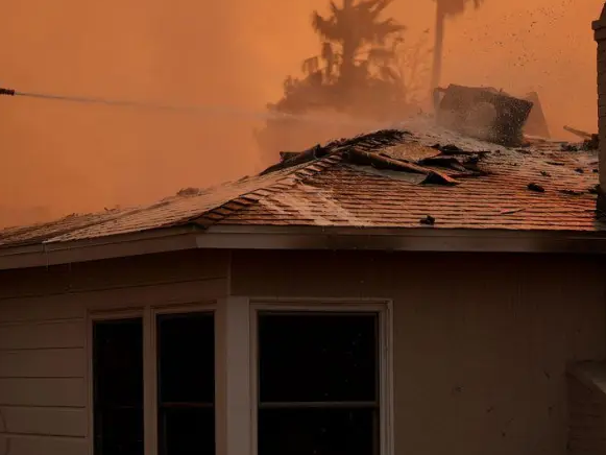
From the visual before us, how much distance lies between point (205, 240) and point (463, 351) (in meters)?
2.28

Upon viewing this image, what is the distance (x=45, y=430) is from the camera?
15230 mm

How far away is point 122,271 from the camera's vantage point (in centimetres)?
1401

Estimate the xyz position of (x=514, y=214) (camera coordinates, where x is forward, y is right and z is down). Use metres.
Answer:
(13.39, 1.52, -0.09)

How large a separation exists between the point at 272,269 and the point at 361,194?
126 centimetres

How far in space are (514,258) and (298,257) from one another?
5.51 feet

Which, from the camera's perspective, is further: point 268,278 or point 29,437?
point 29,437

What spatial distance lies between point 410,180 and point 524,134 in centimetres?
479

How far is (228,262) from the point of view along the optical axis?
12.6 meters

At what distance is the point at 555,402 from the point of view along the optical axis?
13.5m

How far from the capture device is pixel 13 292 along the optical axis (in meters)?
15.8

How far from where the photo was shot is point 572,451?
13.5 meters

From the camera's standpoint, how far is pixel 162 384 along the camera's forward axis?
13.5 m

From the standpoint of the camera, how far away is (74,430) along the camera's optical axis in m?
14.7

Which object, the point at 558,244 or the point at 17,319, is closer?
the point at 558,244

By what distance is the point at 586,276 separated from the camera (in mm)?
13620

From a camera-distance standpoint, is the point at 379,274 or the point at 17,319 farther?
the point at 17,319

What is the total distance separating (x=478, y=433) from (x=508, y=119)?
5302mm

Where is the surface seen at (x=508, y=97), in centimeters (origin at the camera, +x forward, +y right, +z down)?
(1797, 198, -125)

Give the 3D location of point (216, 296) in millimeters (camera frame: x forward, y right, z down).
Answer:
(12706, -588, 471)

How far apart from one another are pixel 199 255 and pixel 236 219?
2.32ft
